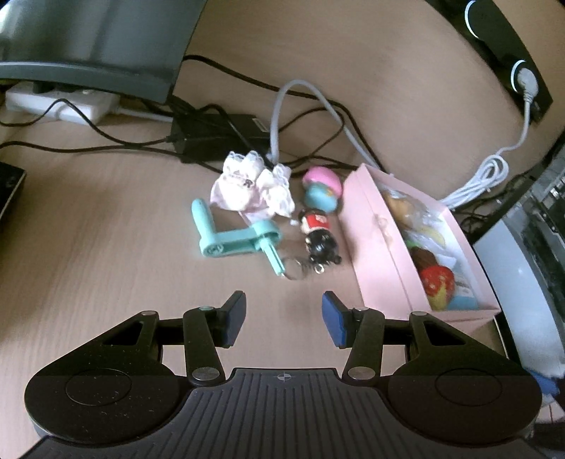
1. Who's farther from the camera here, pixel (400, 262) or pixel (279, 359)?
pixel (400, 262)
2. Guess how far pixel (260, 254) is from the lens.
236 millimeters
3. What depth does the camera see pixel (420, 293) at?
194 millimeters
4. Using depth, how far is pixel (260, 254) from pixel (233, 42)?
245 millimeters
